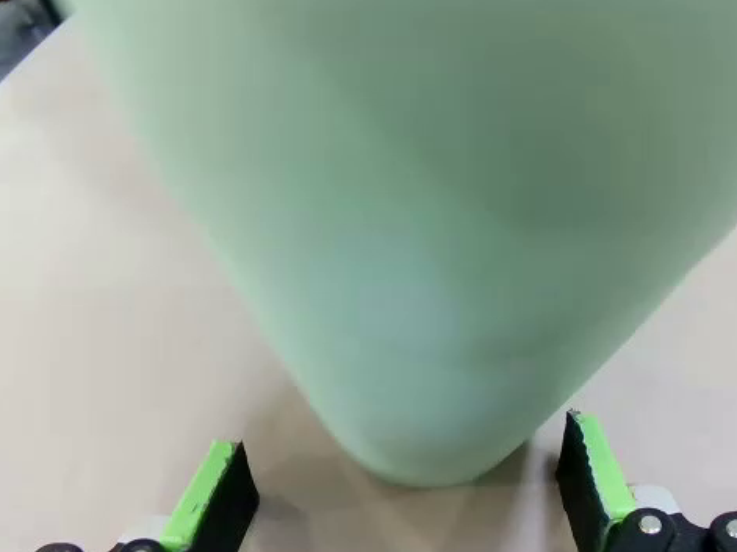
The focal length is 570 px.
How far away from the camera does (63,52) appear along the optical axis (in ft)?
0.88

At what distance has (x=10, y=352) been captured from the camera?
0.17m

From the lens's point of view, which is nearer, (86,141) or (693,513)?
(693,513)

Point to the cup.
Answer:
(438,166)

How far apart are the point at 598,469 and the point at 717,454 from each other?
0.07 metres

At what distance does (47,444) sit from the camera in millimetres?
157

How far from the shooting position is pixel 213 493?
11.2 cm

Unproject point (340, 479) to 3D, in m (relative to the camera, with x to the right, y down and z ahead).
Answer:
(-0.008, 0.057, 0.152)

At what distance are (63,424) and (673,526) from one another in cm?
17.2

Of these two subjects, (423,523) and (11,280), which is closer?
(423,523)

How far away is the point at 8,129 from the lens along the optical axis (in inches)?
9.40

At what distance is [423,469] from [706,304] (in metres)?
0.12

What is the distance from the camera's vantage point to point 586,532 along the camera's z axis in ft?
0.36

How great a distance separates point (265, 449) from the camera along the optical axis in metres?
0.16

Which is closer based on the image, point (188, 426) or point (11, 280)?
point (188, 426)

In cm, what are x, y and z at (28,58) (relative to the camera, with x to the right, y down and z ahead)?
(-19.7, -12.6, 27.1)

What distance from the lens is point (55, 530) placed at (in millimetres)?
143

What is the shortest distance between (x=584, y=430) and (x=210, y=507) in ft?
0.29
